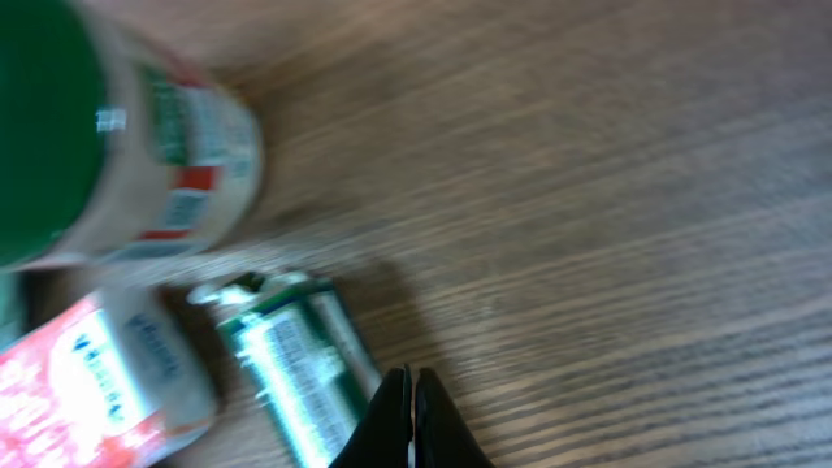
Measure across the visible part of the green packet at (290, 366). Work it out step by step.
Real span ≈ 3.2 cm
Opposite edges: (256, 386), (354, 331)
Apparent span = sqrt((354 - 256)^2 + (386 - 331)^2) = 112 px
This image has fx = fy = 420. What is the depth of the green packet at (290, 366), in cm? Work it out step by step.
Distance from the camera = focal length * real span / apparent span = 420 * 3.2 / 112 = 12.0 cm
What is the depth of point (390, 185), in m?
0.139
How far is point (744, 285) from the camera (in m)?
0.118
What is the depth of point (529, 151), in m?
0.130
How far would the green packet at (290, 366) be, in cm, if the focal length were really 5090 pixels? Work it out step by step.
Distance from the camera = focal length * real span / apparent span = 5090 * 3.2 / 112 = 145.4 cm
